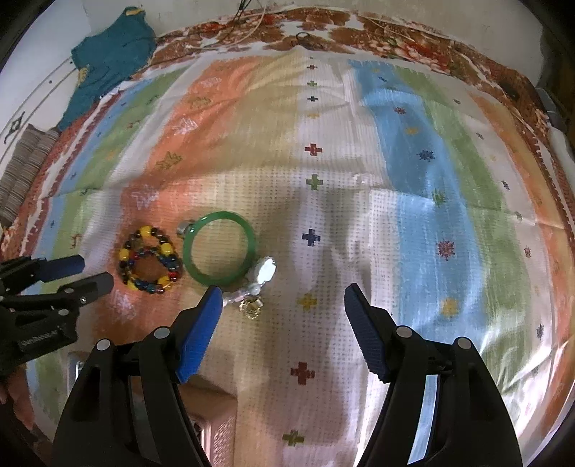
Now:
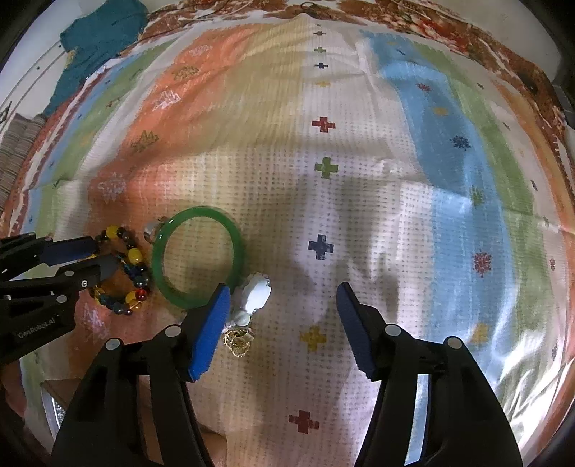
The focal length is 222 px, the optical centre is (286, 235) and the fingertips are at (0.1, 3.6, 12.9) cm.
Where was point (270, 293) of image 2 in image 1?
[275, 270]
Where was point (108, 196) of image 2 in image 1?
[141, 203]
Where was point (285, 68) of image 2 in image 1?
[284, 101]
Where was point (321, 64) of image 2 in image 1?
[313, 97]
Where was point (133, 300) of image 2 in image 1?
[166, 281]
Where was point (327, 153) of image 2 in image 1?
[315, 171]
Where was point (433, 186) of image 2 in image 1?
[397, 191]
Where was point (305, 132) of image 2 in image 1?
[299, 156]
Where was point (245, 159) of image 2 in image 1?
[255, 176]
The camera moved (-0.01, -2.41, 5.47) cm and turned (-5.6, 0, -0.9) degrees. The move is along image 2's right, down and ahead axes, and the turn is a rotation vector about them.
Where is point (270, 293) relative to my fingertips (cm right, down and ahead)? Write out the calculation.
In image 1: (275, 270)
Lens distortion: small
Corrected for the turn = (275, 270) rotated by (5.6, 0, 0.9) degrees = (275, 248)
Shift in y = 248 - 293 = -45 px
Pixels from centre = 248 - 235 = 13 px
Depth = (focal length * move down - pixels from centre * move ahead) / shift = (222 * (-2.41) - 13 * 5.47) / (-45) = (-535.02 - 71.11) / (-45) = -606.13 / (-45) = 13.5 cm
Right of the camera ≈ -1.0 cm
Down from the camera ≈ 3.7 cm
From the fingertips = (right, down, depth) - fingertips = (-1.0, 3.7, 13.5) - (0.1, 3.6, 12.9) = (-1.1, 0.1, 0.6) cm
Between the fingers? maybe
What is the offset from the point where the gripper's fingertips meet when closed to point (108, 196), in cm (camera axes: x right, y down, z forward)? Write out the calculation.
In image 1: (141, 203)
Lens distortion: too large to triangulate
Depth ≈ 15.6 cm
Right of the camera ≈ -16.9 cm
Down from the camera ≈ -3.6 cm
From the fingertips = (right, down, depth) - fingertips = (-16.9, -3.6, 15.6) - (0.1, 3.6, 12.9) = (-17.0, -7.2, 2.7) cm
Between the fingers? no
